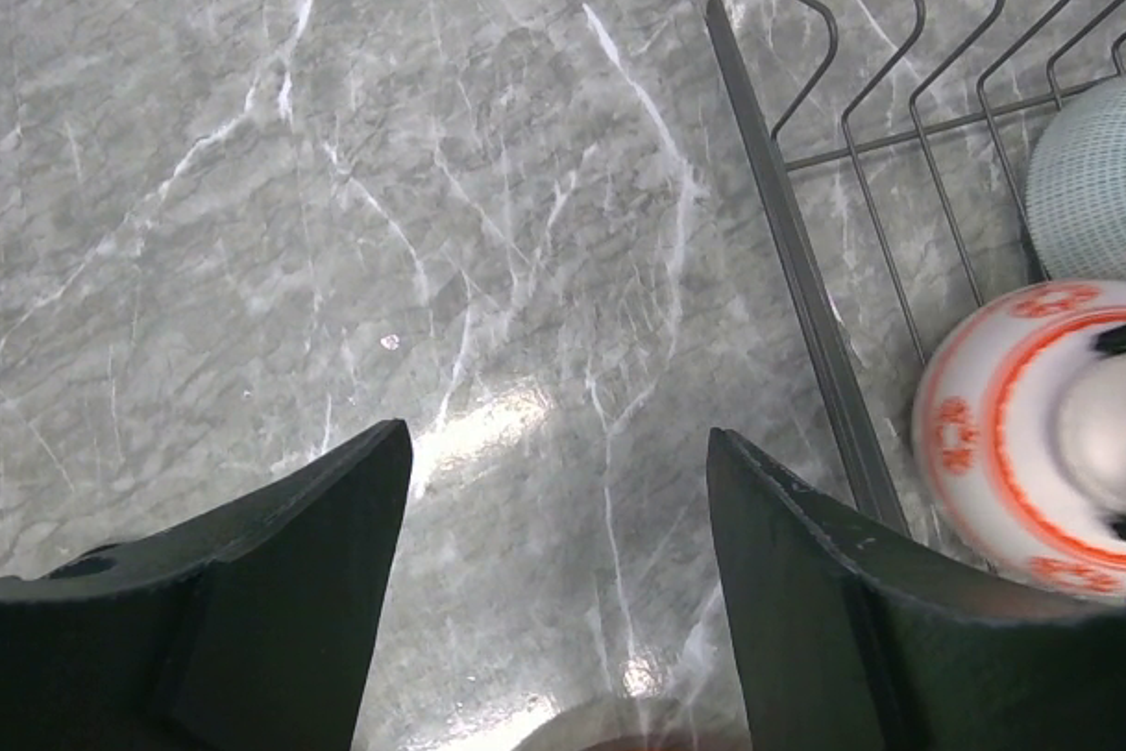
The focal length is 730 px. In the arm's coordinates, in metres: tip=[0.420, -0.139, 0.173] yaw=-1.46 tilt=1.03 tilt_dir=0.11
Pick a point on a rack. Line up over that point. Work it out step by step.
Rack: pixel (1025, 23)
Spot straight below the gripper: (569, 455)
Error right in the picture ≈ 0.203 m
Error up in the picture ≈ 0.197 m
Picture right, in the arm's axes = (cos(yaw), sin(yaw)) = (cos(-1.46), sin(-1.46)) = (0.111, -0.994)
Picture up, in the arm's axes = (-sin(yaw), cos(yaw)) = (0.994, 0.111)
Move = error right × picture right + error up × picture up = 0.203 × (0.111, -0.994) + 0.197 × (0.994, 0.111) = (0.218, -0.180) m
New position = tip + move = (0.420, -0.139) + (0.218, -0.180) = (0.638, -0.319) m
Length of the move = √(0.218² + (-0.180)²) = 0.283 m
Lined up before the move (within 0.02 m)? 0.283 ≥ 0.02, so no
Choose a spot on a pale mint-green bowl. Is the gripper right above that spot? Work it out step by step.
Pale mint-green bowl: pixel (1102, 176)
Spot straight below the gripper: (569, 455)
Error right in the picture ≈ 0.203 m
Error up in the picture ≈ 0.107 m
Picture right, in the arm's axes = (cos(yaw), sin(yaw)) = (cos(-1.46), sin(-1.46)) = (0.111, -0.994)
Picture up, in the arm's axes = (-sin(yaw), cos(yaw)) = (0.994, 0.111)
Move = error right × picture right + error up × picture up = 0.203 × (0.111, -0.994) + 0.107 × (0.994, 0.111) = (0.129, -0.190) m
New position = tip + move = (0.420, -0.139) + (0.129, -0.190) = (0.549, -0.329) m
Length of the move = √(0.129² + (-0.190)²) = 0.230 m
Lined up (within 0.02 m)? 0.230 ≥ 0.02, so no
